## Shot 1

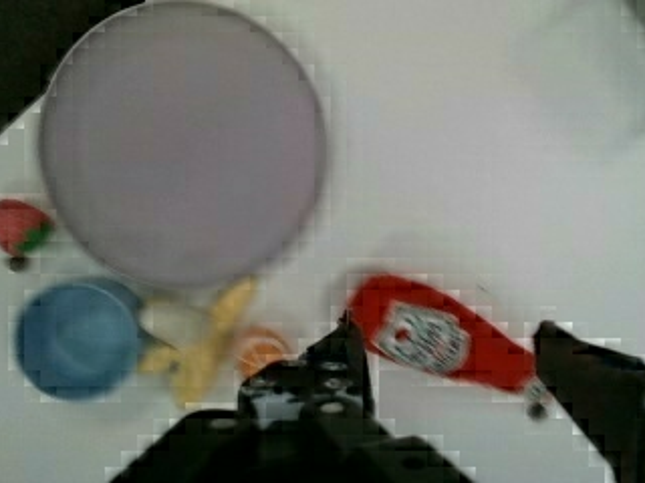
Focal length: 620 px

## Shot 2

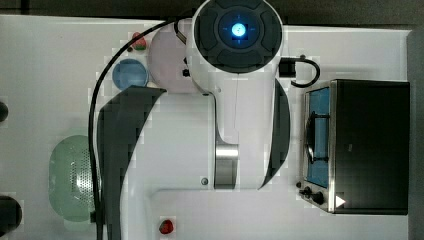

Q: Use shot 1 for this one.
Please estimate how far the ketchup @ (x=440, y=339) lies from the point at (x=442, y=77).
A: Approx. 24.6 centimetres.
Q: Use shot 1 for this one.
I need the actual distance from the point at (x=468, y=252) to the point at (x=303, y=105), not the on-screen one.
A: Approx. 20.6 centimetres.
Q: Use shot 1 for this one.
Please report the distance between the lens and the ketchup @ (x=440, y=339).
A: Approx. 56.7 centimetres.
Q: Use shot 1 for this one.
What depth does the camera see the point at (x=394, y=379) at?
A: Approx. 57.6 centimetres.
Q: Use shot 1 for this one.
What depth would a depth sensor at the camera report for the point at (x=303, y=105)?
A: Approx. 57.6 centimetres.
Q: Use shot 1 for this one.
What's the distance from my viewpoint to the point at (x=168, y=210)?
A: Approx. 57.3 centimetres.
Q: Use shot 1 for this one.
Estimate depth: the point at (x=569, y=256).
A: Approx. 58.3 centimetres.
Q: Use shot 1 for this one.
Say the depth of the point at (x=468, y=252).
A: Approx. 58.1 centimetres.
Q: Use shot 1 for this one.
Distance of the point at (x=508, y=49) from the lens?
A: Approx. 59.0 centimetres.
